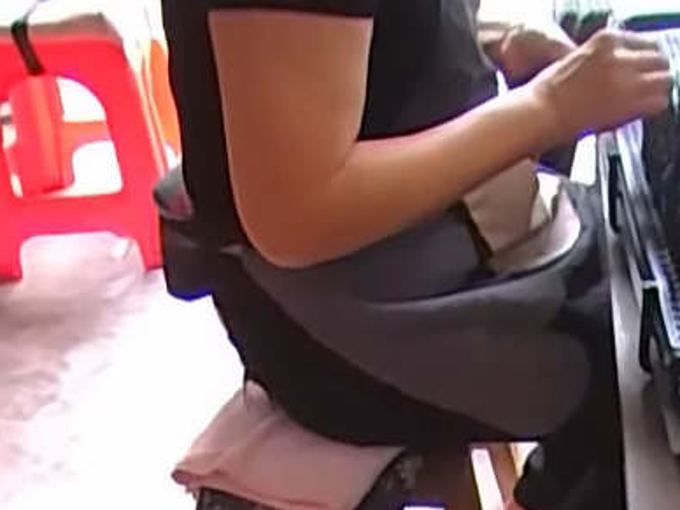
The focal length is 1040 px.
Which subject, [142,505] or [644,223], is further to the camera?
[142,505]

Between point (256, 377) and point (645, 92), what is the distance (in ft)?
1.513

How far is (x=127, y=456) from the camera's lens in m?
1.665

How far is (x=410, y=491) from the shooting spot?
97.4cm

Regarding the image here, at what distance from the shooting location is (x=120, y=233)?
2.106m

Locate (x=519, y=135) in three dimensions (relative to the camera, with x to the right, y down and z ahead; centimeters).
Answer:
(14.0, -9.3, 80.5)

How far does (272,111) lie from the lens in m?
0.757

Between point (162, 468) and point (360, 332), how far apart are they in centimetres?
82.9

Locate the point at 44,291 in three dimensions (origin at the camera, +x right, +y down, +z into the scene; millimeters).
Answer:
(-595, 74, 2187)

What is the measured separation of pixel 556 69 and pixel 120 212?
1.342m

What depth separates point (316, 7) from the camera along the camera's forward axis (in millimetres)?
757

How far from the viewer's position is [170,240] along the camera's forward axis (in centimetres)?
103.8

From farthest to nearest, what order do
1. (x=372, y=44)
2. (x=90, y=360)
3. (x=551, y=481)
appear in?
(x=90, y=360) → (x=551, y=481) → (x=372, y=44)

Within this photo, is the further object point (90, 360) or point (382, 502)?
point (90, 360)

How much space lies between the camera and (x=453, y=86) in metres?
0.853

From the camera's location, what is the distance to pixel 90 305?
6.950ft

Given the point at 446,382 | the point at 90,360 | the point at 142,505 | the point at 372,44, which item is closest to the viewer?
the point at 372,44

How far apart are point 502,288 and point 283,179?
0.686 feet

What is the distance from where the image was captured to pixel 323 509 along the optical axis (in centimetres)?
94.6

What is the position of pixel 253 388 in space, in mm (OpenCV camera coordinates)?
(-84, 131, 1037)

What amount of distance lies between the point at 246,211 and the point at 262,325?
11.2cm

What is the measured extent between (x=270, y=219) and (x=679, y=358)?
46.4cm
